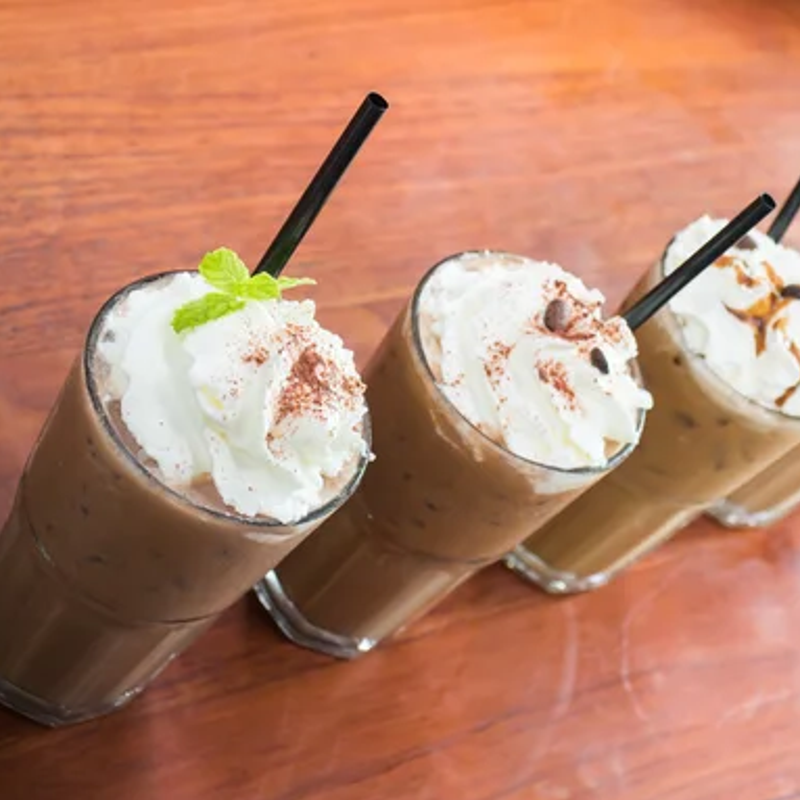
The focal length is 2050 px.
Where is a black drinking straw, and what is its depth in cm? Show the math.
Location: (322, 184)
Edges: (266, 270), (381, 97)
Size in pixels = sqrt((381 - 266)^2 + (270 - 97)^2) = 208 px
True size ≈ 5.8 cm
Depth = focal length * true size / size in pixels = 2050 * 5.8 / 208 = 57.2 cm
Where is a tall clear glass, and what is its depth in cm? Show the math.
Location: (107, 565)
Edges: (11, 707), (178, 272)
Size in pixels = sqrt((178 - 11)^2 + (707 - 272)^2) = 466 px
True size ≈ 13.6 cm
Depth = focal length * true size / size in pixels = 2050 * 13.6 / 466 = 59.8 cm
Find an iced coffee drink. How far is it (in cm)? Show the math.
Location: (161, 487)
Edges: (3, 700), (299, 303)
Size in pixels = sqrt((299 - 3)^2 + (700 - 303)^2) = 495 px
True size ≈ 13.9 cm
Depth = focal length * true size / size in pixels = 2050 * 13.9 / 495 = 57.6 cm
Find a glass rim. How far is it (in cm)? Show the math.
Location: (157, 479)
Edges: (84, 347), (320, 519)
Size in pixels = sqrt((320 - 84)^2 + (519 - 347)^2) = 292 px
True size ≈ 7.9 cm
Depth = focal length * true size / size in pixels = 2050 * 7.9 / 292 = 55.5 cm
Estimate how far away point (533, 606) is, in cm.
78.5
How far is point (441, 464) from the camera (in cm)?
63.7
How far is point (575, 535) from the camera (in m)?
0.78
